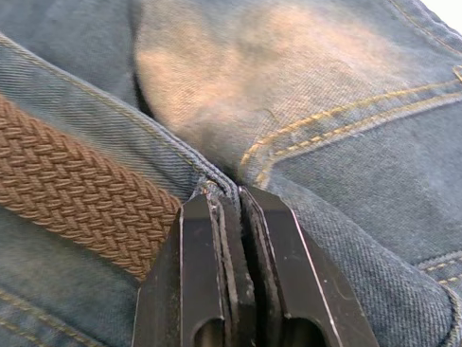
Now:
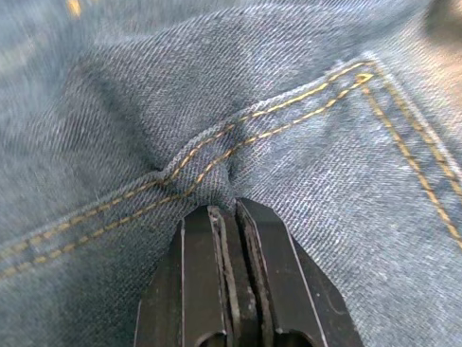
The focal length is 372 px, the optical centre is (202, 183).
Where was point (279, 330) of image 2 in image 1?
on the gripper
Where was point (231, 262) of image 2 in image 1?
on the gripper
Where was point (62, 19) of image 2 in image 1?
out of view
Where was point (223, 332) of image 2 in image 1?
on the gripper
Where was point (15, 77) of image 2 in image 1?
out of view
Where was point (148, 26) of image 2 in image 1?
out of view
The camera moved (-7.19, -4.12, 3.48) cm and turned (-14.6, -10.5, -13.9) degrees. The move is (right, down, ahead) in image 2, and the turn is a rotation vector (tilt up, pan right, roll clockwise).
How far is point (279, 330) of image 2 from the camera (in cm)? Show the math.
Match in image 1: it moves with the camera, so can't triangulate
Depth by eye ≈ 5.6 cm
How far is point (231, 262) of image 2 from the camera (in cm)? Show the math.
Match in image 1: it moves with the camera, so can't triangulate
Depth by eye ≈ 6.9 cm
